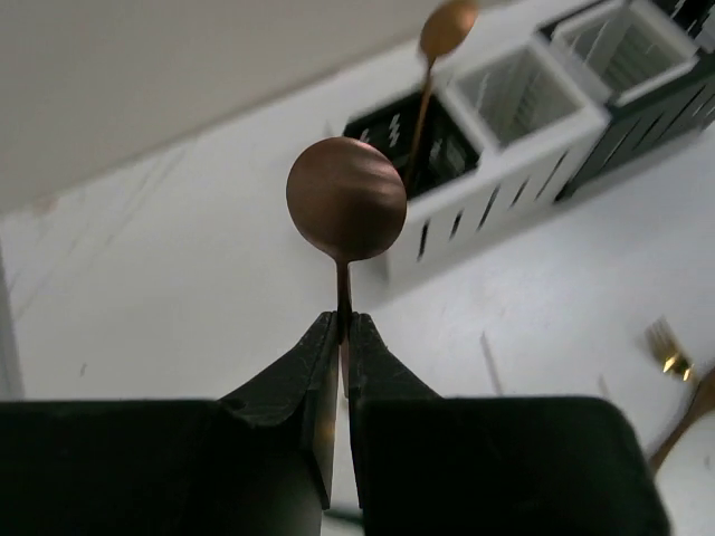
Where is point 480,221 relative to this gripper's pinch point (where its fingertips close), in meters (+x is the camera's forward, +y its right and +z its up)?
(0.231, 0.110, 0.062)

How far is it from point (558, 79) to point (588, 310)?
206 millimetres

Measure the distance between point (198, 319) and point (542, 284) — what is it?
0.34 metres

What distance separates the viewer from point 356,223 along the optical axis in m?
0.12

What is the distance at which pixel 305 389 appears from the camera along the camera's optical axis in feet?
0.27

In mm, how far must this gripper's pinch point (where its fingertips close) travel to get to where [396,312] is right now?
274

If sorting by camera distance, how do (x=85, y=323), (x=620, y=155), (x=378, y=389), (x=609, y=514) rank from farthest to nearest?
(x=85, y=323) → (x=620, y=155) → (x=378, y=389) → (x=609, y=514)

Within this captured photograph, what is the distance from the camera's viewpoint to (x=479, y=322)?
410 millimetres

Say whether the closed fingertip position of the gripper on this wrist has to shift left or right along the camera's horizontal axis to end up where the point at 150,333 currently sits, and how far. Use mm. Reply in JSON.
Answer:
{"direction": "left", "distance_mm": 204}

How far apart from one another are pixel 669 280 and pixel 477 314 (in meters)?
0.18

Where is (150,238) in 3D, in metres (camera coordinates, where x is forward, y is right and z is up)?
(0.468, -0.227, 0.039)

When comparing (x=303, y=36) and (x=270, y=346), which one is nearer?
(x=270, y=346)

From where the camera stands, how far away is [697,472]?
0.35 metres

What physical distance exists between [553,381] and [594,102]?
23.3cm

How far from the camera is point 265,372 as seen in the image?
0.307 ft

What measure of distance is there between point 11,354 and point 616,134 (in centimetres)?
60.0

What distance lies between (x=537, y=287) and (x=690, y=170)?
207 mm

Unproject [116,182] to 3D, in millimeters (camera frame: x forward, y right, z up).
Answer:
(495, -279, 105)

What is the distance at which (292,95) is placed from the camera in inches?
20.27

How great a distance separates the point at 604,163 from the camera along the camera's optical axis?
0.39 meters

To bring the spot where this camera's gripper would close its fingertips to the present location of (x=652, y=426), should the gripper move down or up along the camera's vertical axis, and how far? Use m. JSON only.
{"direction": "down", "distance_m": 0.113}

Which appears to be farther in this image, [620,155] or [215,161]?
[215,161]

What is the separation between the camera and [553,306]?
408 millimetres

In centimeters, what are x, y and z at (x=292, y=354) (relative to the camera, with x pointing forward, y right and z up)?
(10.4, -1.6, -1.9)

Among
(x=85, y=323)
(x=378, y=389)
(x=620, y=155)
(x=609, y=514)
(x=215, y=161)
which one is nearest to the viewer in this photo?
(x=609, y=514)

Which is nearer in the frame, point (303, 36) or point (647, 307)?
point (647, 307)

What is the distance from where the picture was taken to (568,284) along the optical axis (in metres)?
0.41
